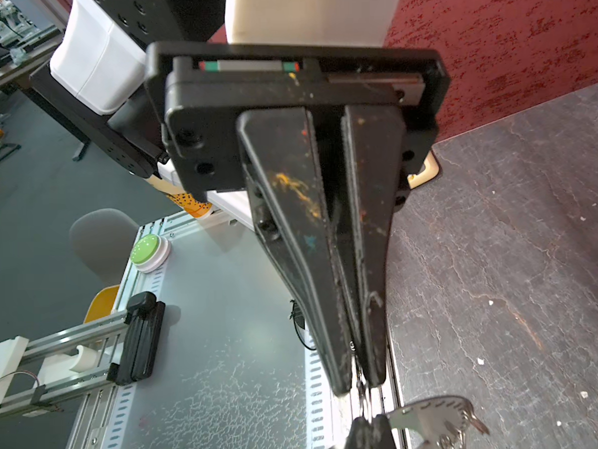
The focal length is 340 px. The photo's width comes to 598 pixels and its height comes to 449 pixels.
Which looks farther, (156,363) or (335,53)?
(156,363)

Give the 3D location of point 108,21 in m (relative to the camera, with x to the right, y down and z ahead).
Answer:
(-0.116, -0.119, 0.249)

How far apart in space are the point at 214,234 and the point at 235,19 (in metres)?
0.719

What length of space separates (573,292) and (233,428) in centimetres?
51.6

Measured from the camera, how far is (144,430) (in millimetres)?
591

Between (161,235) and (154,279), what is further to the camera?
(161,235)

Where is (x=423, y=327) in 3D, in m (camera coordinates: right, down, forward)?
(0.181, 0.140, 0.457)

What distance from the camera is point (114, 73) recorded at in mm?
303

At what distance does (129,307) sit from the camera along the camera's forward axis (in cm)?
71.5

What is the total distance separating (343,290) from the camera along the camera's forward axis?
9.9 cm

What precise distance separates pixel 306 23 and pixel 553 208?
52.0cm

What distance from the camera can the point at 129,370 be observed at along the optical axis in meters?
0.657

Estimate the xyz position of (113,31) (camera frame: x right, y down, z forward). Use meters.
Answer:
(-0.116, -0.116, 0.254)

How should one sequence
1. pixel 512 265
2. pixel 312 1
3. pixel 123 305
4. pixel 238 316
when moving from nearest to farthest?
pixel 312 1 → pixel 512 265 → pixel 238 316 → pixel 123 305

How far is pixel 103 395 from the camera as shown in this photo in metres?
0.681

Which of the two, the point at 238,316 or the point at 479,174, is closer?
the point at 479,174

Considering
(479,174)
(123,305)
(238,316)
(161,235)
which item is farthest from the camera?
(161,235)

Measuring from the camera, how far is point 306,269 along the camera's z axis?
0.317ft

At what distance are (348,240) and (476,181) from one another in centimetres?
53.7

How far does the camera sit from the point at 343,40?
113 millimetres

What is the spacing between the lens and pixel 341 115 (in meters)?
0.110

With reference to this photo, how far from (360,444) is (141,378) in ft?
2.202

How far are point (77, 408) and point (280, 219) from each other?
827 mm
